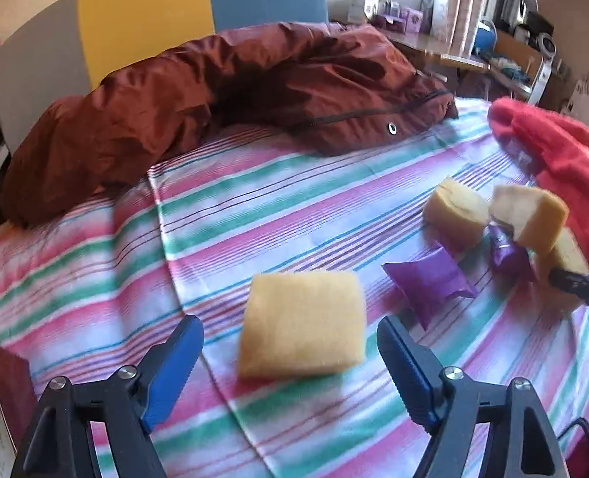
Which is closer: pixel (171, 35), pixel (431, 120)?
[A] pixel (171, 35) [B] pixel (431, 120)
B

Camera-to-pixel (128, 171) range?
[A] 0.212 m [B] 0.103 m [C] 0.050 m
A

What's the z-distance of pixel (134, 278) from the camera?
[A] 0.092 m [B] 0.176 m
B

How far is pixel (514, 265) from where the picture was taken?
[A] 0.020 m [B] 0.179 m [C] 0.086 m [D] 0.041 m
B

